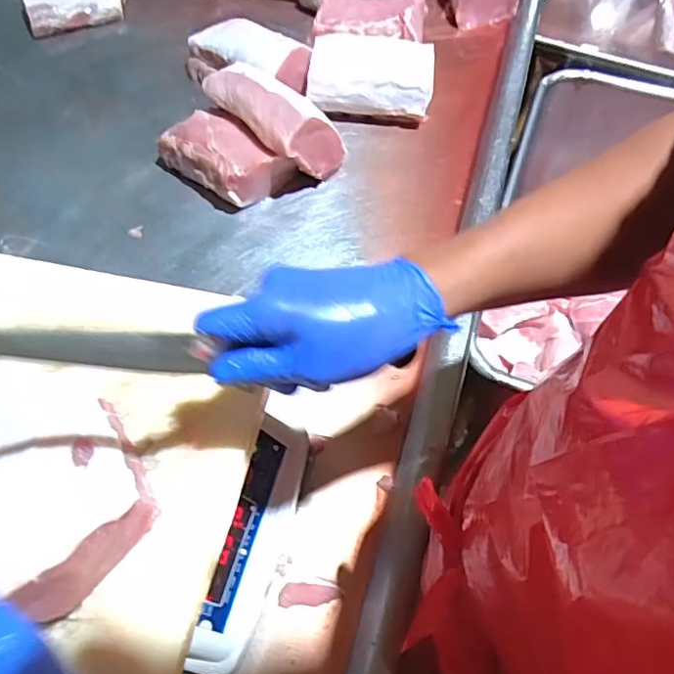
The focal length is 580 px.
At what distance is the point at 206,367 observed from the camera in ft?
1.10

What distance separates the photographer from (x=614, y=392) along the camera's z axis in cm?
22.3

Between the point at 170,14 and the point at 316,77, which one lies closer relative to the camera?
the point at 316,77

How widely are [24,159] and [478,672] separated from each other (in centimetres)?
87.3

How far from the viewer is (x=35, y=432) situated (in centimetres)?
37.5

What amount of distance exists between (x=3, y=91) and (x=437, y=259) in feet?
3.03

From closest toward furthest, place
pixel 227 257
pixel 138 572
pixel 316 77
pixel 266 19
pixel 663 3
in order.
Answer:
pixel 138 572
pixel 227 257
pixel 316 77
pixel 266 19
pixel 663 3

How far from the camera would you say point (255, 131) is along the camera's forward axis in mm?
739

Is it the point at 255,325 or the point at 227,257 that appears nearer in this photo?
the point at 255,325

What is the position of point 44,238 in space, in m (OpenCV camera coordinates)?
(-0.389, -0.131, 0.768)

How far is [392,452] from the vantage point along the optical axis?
23.77 inches

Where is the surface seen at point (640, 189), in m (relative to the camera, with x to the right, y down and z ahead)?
(0.175, -0.085, 0.336)

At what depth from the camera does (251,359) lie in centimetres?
33.1

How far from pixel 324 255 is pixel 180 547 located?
43.9 centimetres

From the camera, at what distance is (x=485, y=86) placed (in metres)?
0.90

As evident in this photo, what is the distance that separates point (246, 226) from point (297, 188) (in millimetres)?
96

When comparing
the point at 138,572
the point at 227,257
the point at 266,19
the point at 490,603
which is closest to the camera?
the point at 490,603

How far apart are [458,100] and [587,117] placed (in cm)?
40.5

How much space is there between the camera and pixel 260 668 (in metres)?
0.50

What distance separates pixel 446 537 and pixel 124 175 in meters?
0.69

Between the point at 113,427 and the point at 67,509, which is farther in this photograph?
the point at 113,427

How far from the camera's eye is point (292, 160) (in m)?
0.74

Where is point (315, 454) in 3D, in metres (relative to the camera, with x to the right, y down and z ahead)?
(-0.022, 0.123, 0.596)
